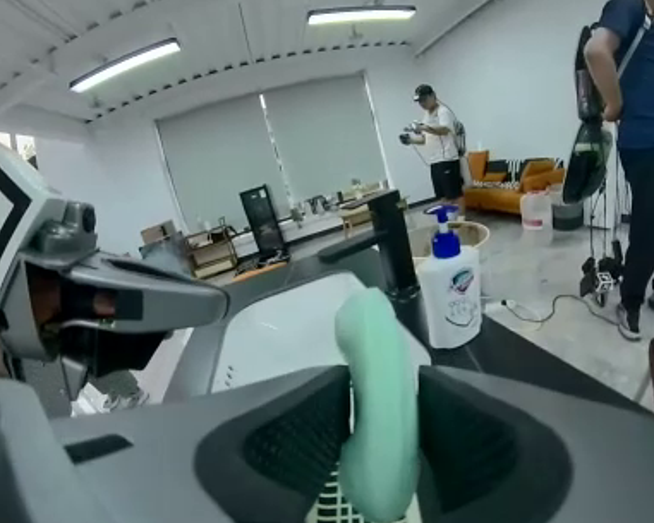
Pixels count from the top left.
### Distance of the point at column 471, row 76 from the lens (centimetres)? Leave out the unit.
234.4

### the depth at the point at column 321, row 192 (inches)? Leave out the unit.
147.7

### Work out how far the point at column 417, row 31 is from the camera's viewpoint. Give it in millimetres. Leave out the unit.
2638

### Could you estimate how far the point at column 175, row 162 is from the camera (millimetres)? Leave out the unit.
3454

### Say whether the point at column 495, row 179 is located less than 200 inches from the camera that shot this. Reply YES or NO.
YES

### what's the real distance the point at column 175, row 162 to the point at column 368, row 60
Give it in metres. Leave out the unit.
3.124

